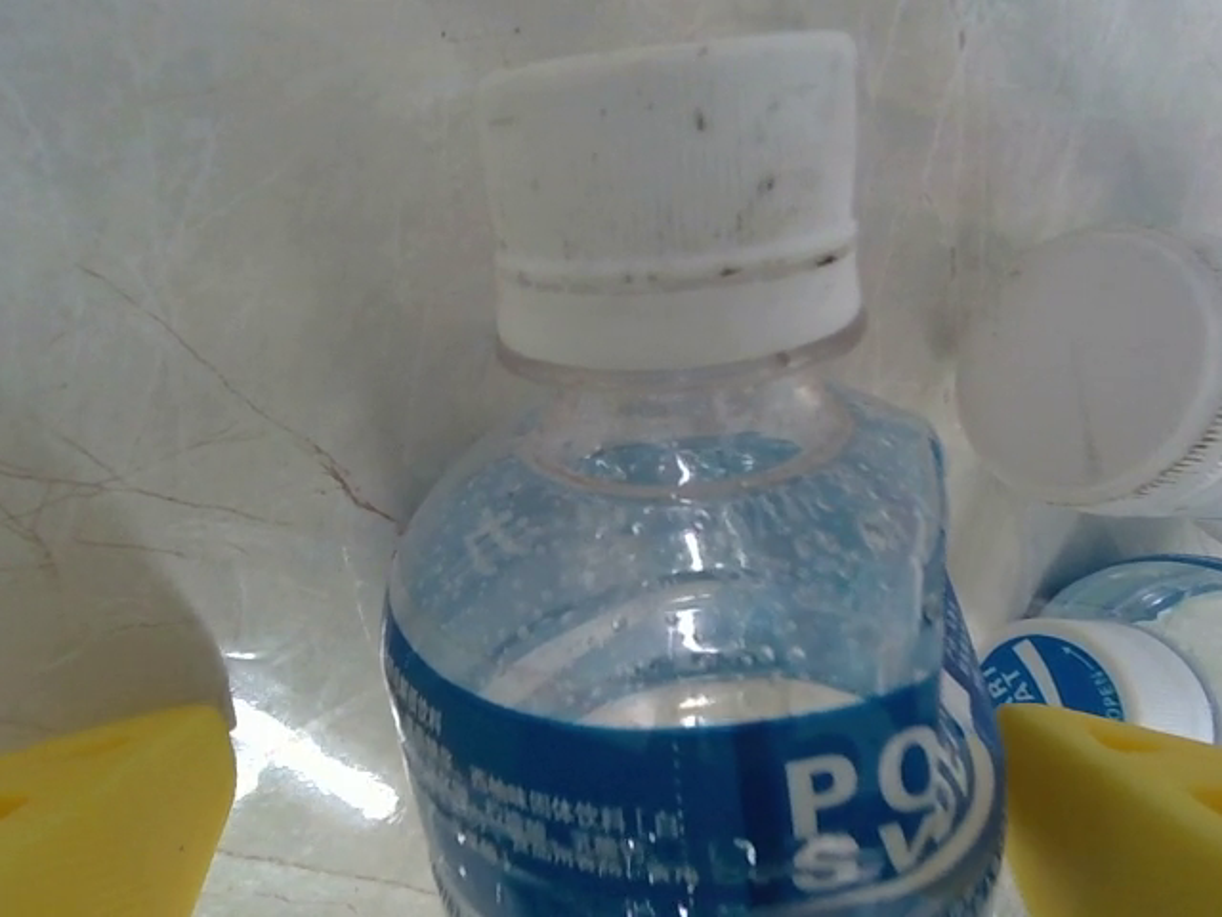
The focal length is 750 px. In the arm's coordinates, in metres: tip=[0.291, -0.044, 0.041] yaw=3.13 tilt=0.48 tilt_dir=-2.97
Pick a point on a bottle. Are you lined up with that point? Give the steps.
Bottle: at (673, 616)
Spot straight below the gripper: (532, 644)
Offset right in the image ≈ 0.001 m
Offset up in the image ≈ 0.025 m
Image right, in the arm's axes = (cos(yaw), sin(yaw)) = (cos(3.13), sin(3.13)) = (-1.000, 0.012)
Image up, in the arm's axes = (-sin(yaw), cos(yaw)) = (-0.012, -1.000)
Move = offset right × image right + offset up × image up = 0.001 × (-1.000, 0.012) + 0.025 × (-0.012, -1.000) = (-0.001, -0.025) m
Target = tip + move = (0.291, -0.044) + (-0.001, -0.025) = (0.290, -0.069) m
Length of the move = √((-0.001)² + (-0.025)²) = 0.025 m
Lined up (within 0.02 m)? 0.025 ≥ 0.02, so no
